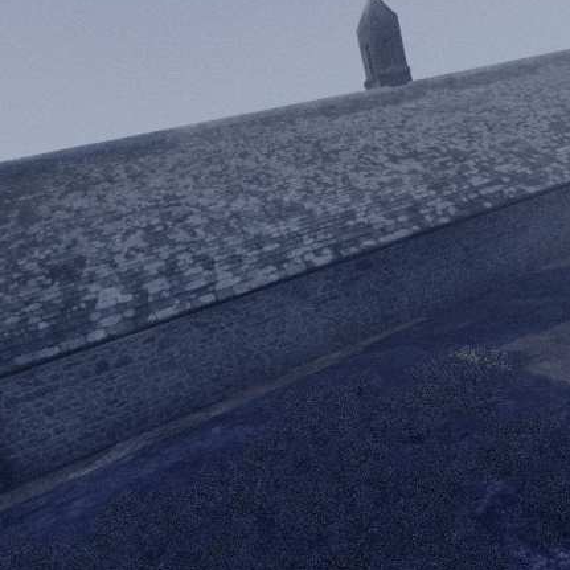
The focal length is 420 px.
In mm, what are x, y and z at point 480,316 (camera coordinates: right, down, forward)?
(6171, 1012, 12946)

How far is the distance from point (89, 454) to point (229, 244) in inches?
286

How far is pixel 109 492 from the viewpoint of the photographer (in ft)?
29.7

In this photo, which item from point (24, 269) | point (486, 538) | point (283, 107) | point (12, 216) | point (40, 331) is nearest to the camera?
point (486, 538)

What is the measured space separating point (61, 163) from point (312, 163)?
9.22 m

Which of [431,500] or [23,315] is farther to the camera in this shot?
[23,315]

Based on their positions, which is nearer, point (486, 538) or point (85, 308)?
point (486, 538)

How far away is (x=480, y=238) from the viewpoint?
1530 centimetres

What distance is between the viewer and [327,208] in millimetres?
14960

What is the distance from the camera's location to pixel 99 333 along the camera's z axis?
37.5 ft

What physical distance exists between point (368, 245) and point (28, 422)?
10873 mm

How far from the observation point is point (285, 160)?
16835 mm

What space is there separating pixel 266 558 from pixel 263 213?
36.4 ft

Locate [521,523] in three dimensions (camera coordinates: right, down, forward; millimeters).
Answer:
(2982, 2991, 4923)

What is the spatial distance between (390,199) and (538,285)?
235 inches

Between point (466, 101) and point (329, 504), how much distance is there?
20.7 m

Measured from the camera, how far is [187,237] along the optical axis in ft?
45.6

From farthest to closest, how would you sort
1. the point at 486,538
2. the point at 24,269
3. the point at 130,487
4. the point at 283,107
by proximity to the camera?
the point at 283,107, the point at 24,269, the point at 130,487, the point at 486,538

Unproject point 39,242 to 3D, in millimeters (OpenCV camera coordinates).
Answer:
(-7519, -1245, 13609)

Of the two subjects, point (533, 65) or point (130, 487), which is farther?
point (533, 65)

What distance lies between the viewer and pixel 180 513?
270 inches

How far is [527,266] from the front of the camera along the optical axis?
16.1 meters

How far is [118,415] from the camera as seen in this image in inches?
461
